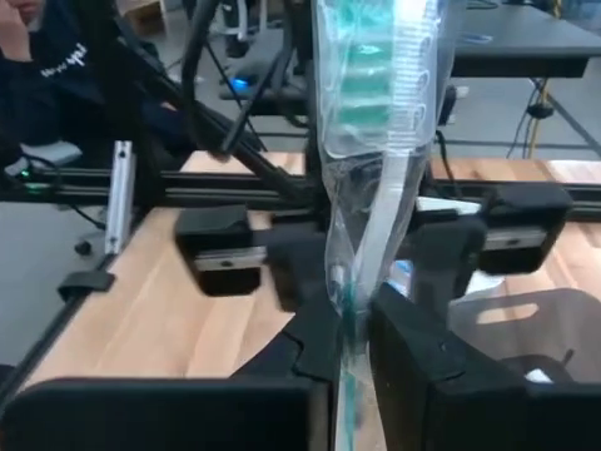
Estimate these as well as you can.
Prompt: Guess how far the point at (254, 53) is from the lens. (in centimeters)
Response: 98.3

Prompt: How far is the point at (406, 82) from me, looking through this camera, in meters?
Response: 0.098

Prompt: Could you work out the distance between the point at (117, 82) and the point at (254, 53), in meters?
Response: 0.544

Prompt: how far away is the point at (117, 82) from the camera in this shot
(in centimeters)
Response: 50.7

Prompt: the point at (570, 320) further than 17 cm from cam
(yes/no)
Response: Yes.

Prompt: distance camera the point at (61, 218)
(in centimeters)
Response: 202.5

